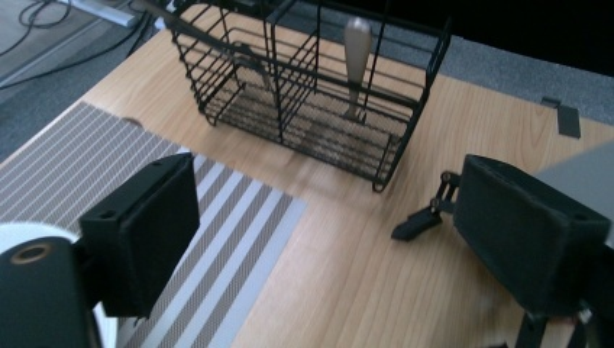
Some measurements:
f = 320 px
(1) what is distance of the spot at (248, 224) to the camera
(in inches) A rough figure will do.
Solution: 11 in
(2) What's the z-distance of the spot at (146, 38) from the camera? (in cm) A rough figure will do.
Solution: 145 cm
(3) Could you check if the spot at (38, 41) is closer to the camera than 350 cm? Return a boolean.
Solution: true
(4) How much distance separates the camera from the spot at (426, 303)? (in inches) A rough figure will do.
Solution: 10 in
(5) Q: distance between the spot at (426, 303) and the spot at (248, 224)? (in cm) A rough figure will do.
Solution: 17 cm
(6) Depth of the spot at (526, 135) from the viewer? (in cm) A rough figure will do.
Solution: 34 cm
